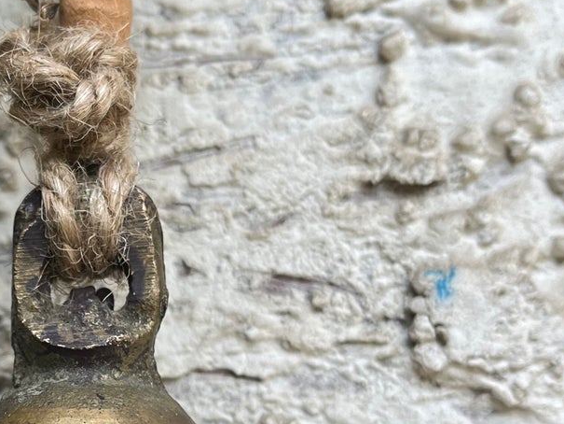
Could you estimate how far the jute rope located at (74, 134) is from the camera?
Answer:
0.234 m
